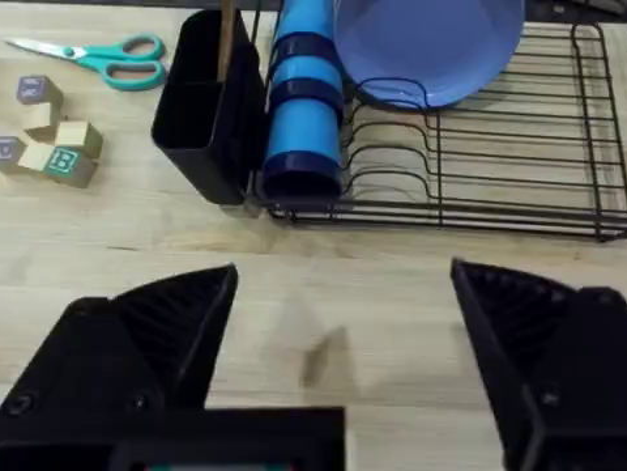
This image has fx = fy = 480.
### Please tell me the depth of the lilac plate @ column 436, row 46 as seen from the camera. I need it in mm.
475 mm.

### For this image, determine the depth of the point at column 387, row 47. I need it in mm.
479 mm.

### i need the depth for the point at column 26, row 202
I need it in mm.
522 mm.

